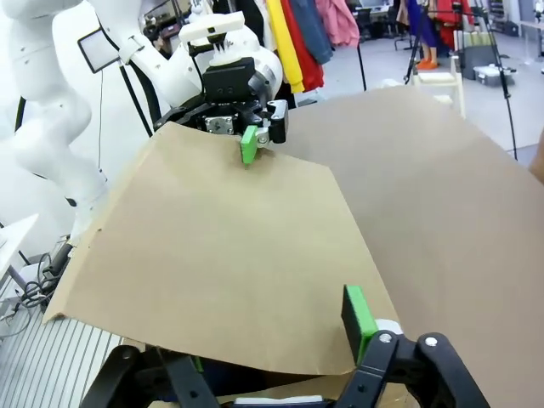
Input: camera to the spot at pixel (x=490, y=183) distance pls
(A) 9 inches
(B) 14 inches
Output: (B) 14 inches
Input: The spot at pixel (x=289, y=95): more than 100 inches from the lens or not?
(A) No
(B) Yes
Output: (A) No
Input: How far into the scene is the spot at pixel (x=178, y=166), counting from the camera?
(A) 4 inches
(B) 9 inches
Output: (B) 9 inches
